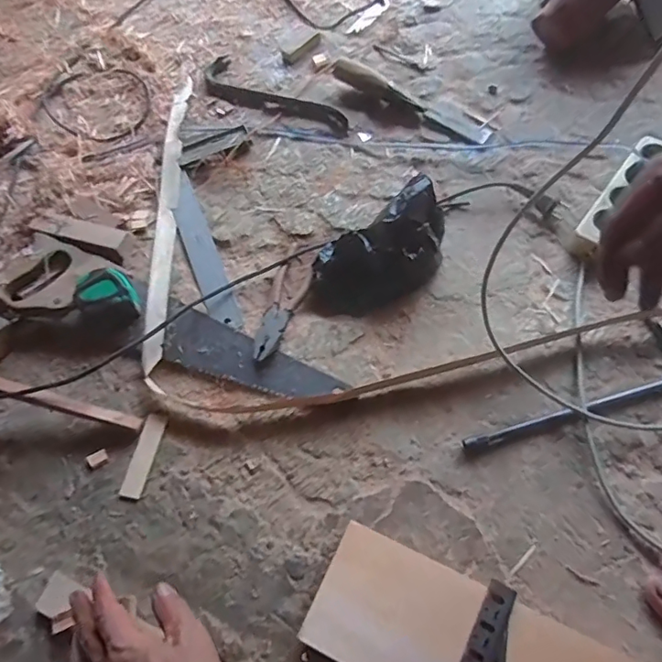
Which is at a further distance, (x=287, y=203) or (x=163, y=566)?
(x=287, y=203)

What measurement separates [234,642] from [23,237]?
616mm

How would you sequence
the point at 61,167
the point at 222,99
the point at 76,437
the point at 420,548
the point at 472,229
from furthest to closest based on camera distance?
the point at 222,99 > the point at 61,167 > the point at 472,229 > the point at 76,437 > the point at 420,548

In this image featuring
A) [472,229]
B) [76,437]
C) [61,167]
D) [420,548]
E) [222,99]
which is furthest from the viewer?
[222,99]

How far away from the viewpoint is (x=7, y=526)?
0.584 meters

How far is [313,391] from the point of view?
0.619 meters

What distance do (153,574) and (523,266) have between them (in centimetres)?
58.3

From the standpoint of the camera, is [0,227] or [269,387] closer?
[269,387]

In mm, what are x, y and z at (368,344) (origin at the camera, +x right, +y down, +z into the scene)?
(48, 18, 653)

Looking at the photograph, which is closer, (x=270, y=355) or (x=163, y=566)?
(x=163, y=566)

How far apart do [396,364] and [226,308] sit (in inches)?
9.46

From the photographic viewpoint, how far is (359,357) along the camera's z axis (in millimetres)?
643

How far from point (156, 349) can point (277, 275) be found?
18.9cm

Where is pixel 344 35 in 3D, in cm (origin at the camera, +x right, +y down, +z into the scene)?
(2.6, -53.7, 94.7)

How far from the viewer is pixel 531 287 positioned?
0.679 meters

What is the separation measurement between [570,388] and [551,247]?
0.218 meters

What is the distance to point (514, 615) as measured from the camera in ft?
1.536

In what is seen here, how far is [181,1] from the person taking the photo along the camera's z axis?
3.443ft

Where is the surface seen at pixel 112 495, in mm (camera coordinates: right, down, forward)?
(-248, 187, 588)

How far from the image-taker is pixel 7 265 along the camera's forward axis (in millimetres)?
727

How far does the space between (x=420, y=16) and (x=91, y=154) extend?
62.7 centimetres

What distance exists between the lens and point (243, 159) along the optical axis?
0.828 metres

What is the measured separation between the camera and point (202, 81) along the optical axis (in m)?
0.918
